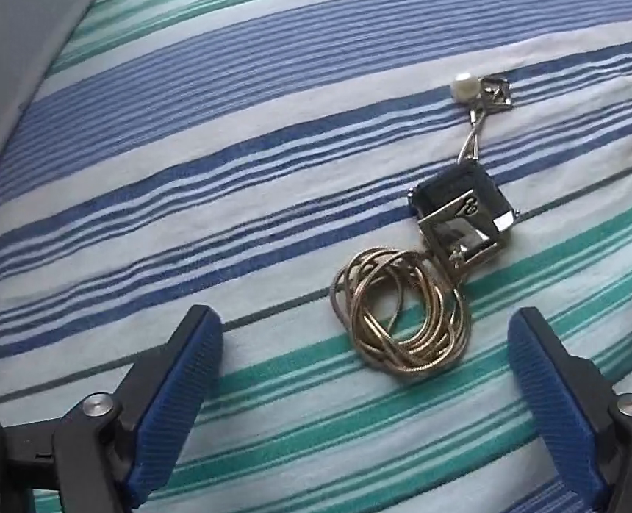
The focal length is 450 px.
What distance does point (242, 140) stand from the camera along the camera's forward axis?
0.15 m

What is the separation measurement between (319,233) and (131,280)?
6.1cm

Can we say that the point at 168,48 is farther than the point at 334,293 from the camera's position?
Yes

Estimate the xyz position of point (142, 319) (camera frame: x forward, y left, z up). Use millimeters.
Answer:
(130, 53, -20)

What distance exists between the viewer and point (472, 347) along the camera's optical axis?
12.0 centimetres

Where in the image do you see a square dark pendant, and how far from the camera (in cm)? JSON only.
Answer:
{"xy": [463, 213], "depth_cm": 12.8}

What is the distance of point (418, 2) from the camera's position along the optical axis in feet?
0.58

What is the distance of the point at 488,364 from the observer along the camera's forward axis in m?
0.12

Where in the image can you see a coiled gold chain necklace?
(403, 320)

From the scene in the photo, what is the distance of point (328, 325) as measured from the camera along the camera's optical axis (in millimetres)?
126

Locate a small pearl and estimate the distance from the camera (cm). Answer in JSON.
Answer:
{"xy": [463, 87], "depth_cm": 14.9}

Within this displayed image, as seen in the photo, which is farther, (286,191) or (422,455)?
(286,191)

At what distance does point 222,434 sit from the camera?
0.12m

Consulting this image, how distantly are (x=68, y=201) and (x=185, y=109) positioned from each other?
57mm

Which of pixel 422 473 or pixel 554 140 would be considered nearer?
pixel 422 473

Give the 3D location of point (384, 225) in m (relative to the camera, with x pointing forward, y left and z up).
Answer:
(0.137, -0.021, 0.009)

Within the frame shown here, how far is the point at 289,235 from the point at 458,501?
91 mm

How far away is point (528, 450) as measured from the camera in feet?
0.35

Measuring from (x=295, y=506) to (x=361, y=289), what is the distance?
62 mm

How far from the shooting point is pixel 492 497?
103 millimetres
